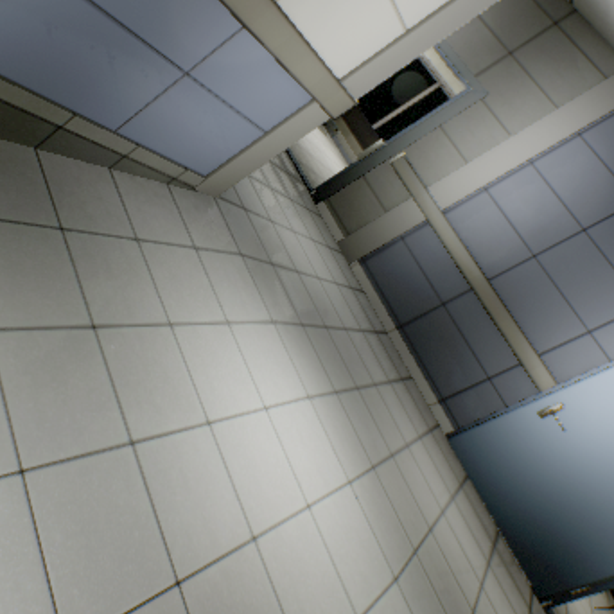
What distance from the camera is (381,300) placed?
6571 mm

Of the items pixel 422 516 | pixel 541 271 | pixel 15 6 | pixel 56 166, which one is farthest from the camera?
pixel 541 271

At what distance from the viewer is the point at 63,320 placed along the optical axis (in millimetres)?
2241

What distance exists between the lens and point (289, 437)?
10.6 feet

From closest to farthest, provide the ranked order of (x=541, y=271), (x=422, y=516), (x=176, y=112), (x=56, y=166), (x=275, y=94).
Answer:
(x=56, y=166), (x=176, y=112), (x=275, y=94), (x=422, y=516), (x=541, y=271)

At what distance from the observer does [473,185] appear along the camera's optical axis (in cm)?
626

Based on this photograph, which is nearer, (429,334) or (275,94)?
(275,94)

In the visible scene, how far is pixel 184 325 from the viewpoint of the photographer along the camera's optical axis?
9.55 ft

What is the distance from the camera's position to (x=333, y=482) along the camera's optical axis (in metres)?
3.36

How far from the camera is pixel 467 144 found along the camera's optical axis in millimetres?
6323

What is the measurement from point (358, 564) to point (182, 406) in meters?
1.26

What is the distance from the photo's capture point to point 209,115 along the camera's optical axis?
3.06 meters

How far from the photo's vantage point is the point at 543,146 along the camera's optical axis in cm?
605

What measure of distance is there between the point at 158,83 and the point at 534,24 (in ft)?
16.6

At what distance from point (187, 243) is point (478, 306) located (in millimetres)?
3766

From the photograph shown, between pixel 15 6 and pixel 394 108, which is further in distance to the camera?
pixel 394 108

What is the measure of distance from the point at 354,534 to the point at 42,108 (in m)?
2.65

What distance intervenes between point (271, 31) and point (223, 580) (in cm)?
235

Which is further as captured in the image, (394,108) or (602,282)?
(394,108)

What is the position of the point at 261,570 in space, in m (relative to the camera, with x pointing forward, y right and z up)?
(2.56, -0.22, -1.05)

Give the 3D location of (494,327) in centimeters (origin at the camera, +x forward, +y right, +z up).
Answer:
(618, 178, -14)

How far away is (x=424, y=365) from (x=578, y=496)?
64.1 inches

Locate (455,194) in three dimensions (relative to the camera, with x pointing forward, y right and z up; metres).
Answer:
(6.32, 1.52, 1.23)
